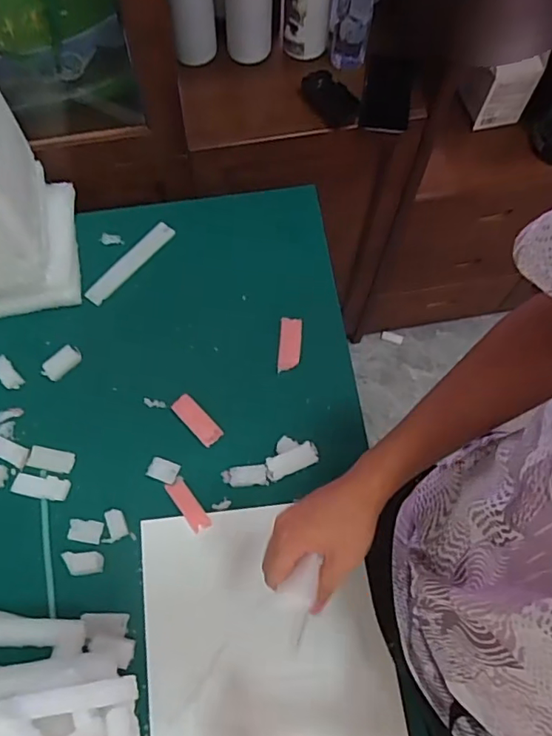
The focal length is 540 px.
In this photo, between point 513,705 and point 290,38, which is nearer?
point 513,705

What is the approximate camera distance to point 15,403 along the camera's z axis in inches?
29.47

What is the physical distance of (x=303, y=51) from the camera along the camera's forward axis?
3.093ft

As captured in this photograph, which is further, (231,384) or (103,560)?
(231,384)

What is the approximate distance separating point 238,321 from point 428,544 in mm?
485

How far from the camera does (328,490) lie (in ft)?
1.51

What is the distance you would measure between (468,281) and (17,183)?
3.404 ft

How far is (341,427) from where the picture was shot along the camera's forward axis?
748mm

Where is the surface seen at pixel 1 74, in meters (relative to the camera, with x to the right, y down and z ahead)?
(-0.388, -0.403, 0.776)

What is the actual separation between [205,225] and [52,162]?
0.25 meters

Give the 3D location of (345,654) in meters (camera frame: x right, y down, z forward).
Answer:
(0.082, 0.351, 0.628)

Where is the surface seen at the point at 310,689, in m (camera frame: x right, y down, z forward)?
(0.039, 0.388, 0.614)

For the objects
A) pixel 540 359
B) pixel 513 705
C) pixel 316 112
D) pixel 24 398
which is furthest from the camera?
pixel 316 112

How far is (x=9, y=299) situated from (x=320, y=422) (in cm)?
48.7

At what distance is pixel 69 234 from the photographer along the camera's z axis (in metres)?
0.85

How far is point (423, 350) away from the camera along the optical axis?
1568mm

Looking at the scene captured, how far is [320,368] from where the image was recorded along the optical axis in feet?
2.64

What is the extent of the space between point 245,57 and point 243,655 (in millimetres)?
920

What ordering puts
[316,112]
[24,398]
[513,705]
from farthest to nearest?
1. [316,112]
2. [24,398]
3. [513,705]

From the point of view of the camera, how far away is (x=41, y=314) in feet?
2.65

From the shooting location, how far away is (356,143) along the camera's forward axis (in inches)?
36.89

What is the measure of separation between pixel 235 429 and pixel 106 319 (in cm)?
26.8
